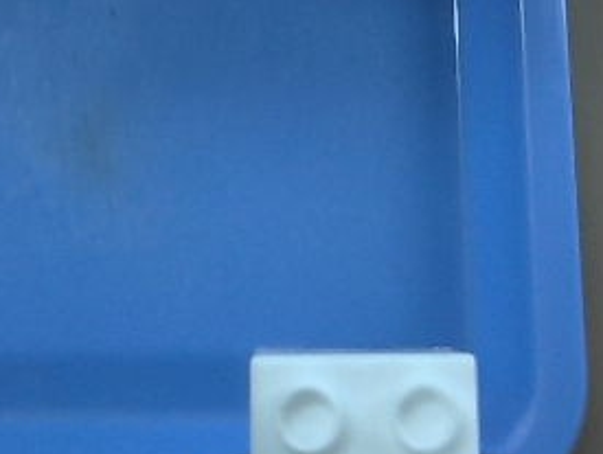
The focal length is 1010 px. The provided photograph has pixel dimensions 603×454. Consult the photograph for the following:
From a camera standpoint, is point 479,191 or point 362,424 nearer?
point 362,424

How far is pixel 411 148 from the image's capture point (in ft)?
0.997

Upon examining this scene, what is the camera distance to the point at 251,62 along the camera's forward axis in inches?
11.95

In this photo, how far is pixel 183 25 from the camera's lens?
0.996ft

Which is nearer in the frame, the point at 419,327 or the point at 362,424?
the point at 362,424

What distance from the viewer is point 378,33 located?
307mm

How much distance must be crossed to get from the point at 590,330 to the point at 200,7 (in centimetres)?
15.1

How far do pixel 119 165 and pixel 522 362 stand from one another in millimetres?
127

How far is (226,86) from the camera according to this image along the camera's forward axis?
0.991 feet

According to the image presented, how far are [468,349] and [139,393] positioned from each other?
0.310 ft

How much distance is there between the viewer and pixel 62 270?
29.2 cm

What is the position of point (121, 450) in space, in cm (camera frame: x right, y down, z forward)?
(-4.6, 5.7, 26.6)

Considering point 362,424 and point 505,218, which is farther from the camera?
point 505,218

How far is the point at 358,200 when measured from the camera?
0.301 metres

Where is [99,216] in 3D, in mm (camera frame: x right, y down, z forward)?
(-59, -3, 295)

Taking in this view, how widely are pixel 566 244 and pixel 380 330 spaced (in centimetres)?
5.9

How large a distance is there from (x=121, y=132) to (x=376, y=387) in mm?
177

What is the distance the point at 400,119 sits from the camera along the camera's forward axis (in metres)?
0.305

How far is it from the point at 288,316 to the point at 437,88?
8.2 centimetres

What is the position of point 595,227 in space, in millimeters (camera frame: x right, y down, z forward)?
(88, 0, 305)

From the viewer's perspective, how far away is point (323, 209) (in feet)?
0.984
